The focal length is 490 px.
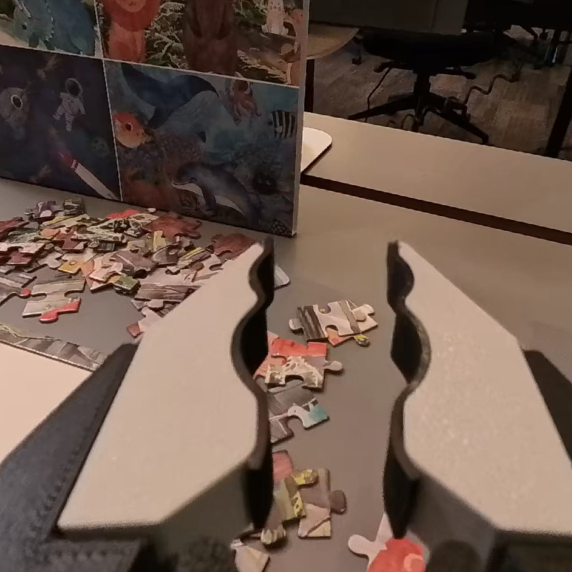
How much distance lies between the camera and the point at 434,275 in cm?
11.3

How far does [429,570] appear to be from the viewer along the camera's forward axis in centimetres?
5.6

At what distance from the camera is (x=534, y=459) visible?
0.223 feet

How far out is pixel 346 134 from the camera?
55.0 centimetres

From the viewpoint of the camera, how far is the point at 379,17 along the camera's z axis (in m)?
0.321
